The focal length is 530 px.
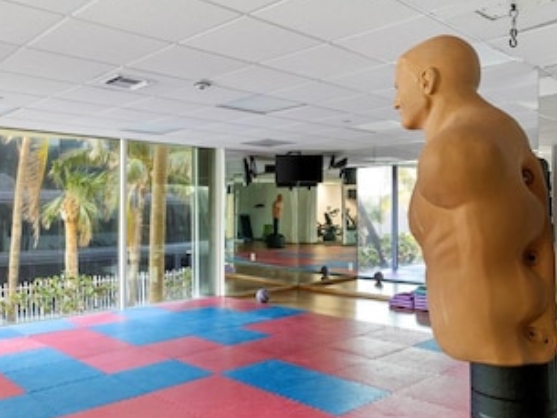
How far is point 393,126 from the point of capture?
7306 mm

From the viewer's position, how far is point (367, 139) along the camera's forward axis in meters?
8.71

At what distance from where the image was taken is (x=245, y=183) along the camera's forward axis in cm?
1243

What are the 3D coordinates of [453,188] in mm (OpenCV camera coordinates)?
(534, -62, 1637)

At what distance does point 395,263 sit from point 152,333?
6.10 meters

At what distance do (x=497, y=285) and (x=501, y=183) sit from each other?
1.04 ft

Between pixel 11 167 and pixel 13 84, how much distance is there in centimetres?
355

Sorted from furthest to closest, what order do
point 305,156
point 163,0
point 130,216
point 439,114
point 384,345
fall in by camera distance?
point 305,156 > point 130,216 > point 384,345 > point 163,0 > point 439,114

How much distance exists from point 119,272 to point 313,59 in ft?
18.8

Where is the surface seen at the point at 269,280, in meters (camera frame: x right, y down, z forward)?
(-0.21, 1.55, 11.68)

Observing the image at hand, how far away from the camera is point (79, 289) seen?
828 centimetres

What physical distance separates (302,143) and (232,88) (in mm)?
4272

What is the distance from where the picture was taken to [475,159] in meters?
1.61

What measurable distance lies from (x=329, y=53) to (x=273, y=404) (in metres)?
2.76

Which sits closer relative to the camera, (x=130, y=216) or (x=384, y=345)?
(x=384, y=345)

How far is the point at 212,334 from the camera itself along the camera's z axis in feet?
21.8

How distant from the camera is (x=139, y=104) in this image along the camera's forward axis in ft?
18.3

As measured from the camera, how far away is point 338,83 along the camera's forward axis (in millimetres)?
4754

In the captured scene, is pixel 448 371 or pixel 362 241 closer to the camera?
pixel 448 371

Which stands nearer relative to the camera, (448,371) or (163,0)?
(163,0)

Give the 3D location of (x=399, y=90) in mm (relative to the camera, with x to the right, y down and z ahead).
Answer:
(439, -436, 1955)

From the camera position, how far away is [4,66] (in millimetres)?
4082

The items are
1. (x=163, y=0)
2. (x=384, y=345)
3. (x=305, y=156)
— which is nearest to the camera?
(x=163, y=0)
